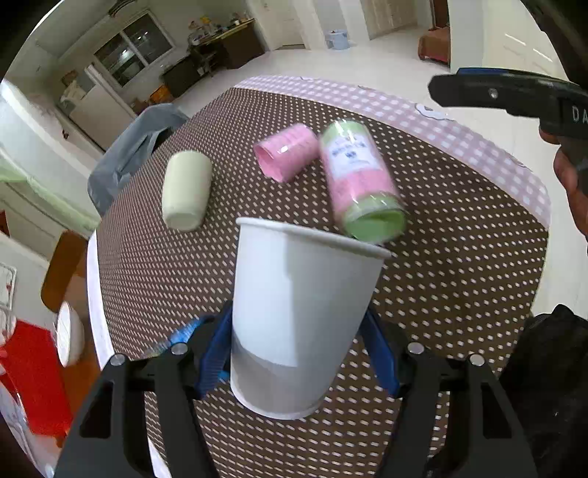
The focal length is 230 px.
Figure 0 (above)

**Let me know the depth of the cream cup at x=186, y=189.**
27.3cm

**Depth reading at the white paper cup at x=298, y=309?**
7.7cm

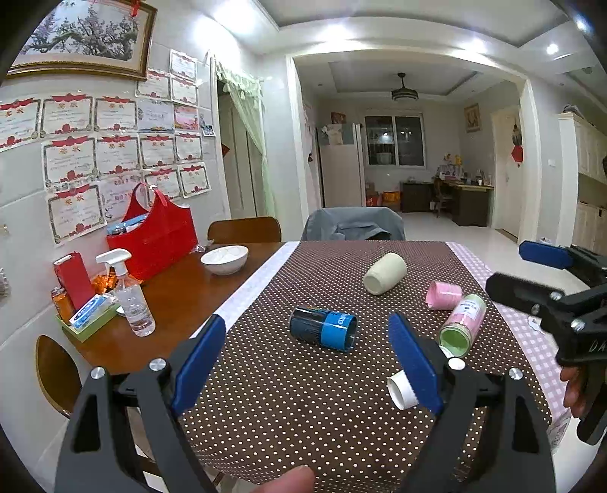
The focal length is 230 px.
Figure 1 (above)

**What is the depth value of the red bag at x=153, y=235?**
78.0cm

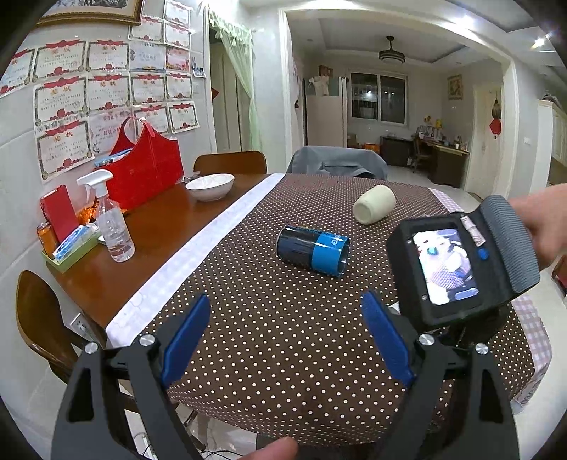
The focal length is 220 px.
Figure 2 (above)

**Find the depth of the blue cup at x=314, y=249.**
32.6cm

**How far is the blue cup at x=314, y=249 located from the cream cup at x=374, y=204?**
22.2cm

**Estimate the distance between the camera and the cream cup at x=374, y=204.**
45.5cm

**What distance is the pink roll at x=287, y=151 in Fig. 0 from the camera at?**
24.8cm

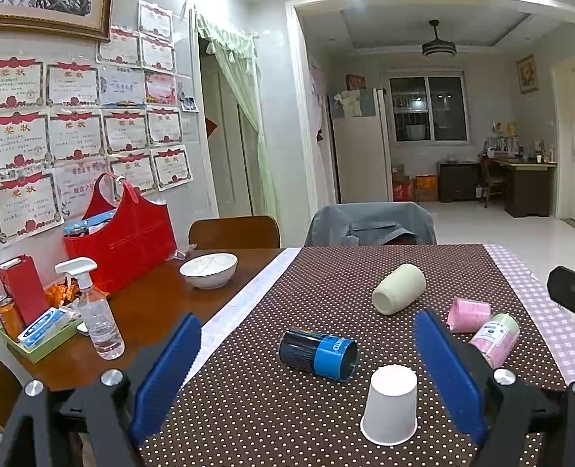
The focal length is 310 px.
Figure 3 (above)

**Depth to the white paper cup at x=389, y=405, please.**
27.8cm

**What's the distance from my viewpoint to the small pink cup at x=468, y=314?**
43.8cm

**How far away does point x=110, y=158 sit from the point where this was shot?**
106.4cm

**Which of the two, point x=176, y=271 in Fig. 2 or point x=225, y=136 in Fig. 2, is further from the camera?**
point x=225, y=136 in Fig. 2

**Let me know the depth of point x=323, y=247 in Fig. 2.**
32.2cm

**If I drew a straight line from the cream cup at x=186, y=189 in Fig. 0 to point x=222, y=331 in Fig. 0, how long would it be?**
24.6cm

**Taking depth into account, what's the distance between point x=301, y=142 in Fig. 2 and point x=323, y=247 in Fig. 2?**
330.2cm

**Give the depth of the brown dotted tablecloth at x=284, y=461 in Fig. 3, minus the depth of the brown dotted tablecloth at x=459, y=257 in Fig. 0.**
10.6cm

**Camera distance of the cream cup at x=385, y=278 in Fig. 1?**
51.4cm

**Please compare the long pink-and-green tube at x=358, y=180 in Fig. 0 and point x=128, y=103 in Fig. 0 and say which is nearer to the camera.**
the long pink-and-green tube at x=358, y=180 in Fig. 0

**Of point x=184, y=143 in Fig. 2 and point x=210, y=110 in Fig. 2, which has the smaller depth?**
point x=184, y=143 in Fig. 2

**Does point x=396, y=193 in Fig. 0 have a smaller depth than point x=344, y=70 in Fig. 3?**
yes

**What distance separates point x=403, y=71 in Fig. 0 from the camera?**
153.2cm

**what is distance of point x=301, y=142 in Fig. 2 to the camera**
324.3cm

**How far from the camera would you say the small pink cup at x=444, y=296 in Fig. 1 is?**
41.8cm

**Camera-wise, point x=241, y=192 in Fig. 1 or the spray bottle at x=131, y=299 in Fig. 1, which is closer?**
the spray bottle at x=131, y=299 in Fig. 1

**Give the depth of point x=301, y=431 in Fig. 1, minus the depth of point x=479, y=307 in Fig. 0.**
8.2cm

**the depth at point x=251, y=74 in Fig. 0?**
234.4cm

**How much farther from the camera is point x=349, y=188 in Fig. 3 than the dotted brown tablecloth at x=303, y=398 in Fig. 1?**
374.9cm

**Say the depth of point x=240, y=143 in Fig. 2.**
231.0cm

